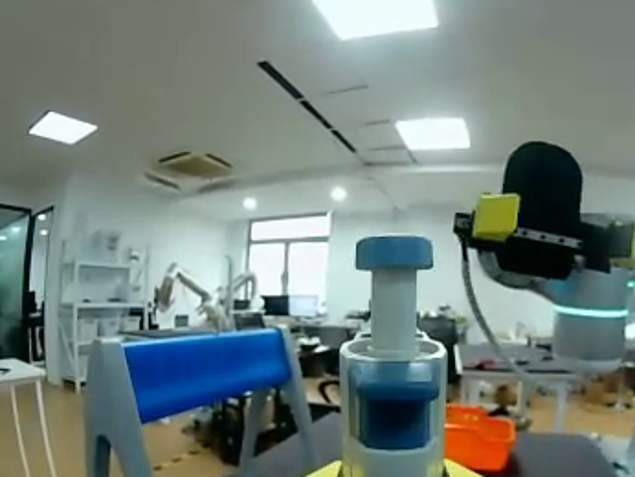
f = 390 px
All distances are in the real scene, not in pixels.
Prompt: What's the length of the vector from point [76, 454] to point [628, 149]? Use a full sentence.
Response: Taking depth into account, point [76, 454] and point [628, 149] are 522.6 centimeters apart.

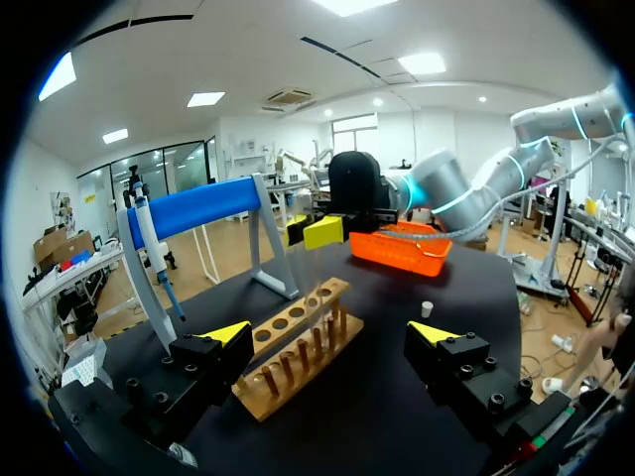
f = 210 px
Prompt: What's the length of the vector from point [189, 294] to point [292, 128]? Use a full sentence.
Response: Taking depth into account, point [189, 294] and point [292, 128] are 508.3 centimeters apart.

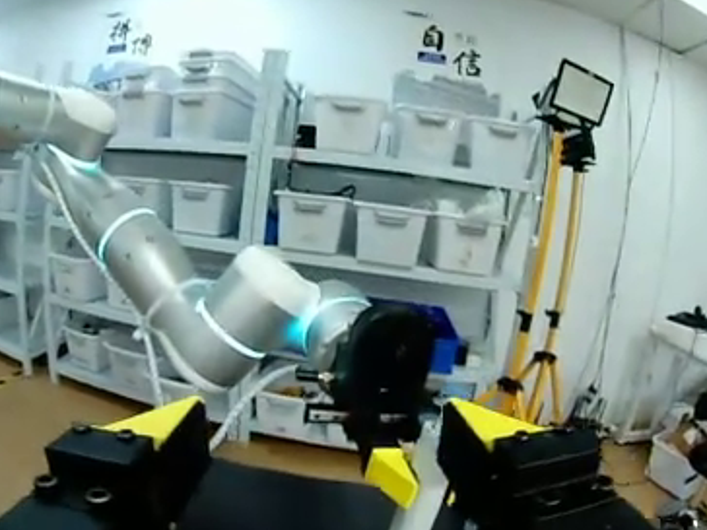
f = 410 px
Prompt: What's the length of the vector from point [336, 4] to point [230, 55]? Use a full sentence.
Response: Taking depth into account, point [336, 4] and point [230, 55] are 85.2 centimeters apart.

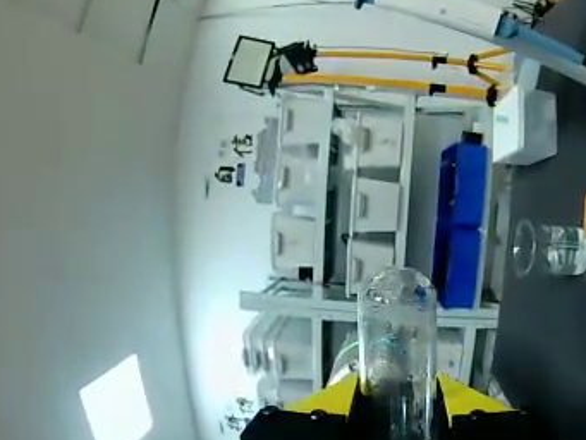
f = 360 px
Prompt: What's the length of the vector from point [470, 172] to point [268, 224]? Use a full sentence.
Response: Taking depth into account, point [470, 172] and point [268, 224] are 139.2 centimeters apart.

